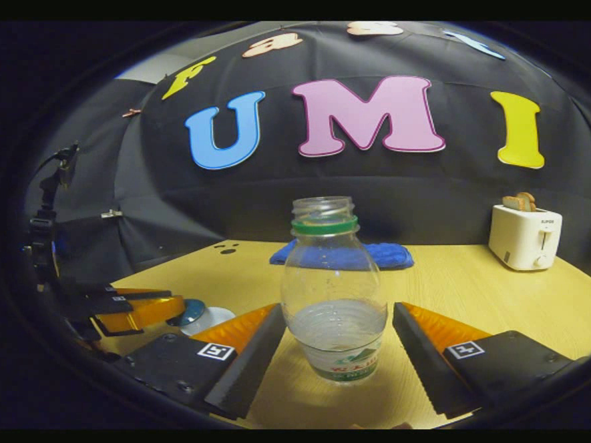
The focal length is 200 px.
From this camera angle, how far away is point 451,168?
0.389 metres

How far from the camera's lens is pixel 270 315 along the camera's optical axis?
12.3cm

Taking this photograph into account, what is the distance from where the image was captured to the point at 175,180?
0.671 meters

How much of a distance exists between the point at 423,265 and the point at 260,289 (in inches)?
14.28

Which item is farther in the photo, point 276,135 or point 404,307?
point 276,135

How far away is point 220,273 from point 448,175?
654 millimetres

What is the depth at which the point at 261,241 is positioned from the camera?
69.9 centimetres

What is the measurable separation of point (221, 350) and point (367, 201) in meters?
0.528

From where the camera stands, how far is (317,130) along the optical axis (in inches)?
19.36

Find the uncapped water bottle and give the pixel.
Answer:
(332,289)

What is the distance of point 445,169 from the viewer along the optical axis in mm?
399

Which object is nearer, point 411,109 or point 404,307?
point 404,307

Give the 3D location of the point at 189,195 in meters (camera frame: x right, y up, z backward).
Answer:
(-0.439, 0.128, -0.718)

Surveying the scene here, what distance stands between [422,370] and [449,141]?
55.3cm

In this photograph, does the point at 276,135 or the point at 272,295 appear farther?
the point at 276,135

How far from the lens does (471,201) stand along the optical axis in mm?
394

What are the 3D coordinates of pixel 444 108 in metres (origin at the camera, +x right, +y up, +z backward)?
(0.351, 0.363, -0.322)

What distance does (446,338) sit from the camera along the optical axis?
0.210 feet
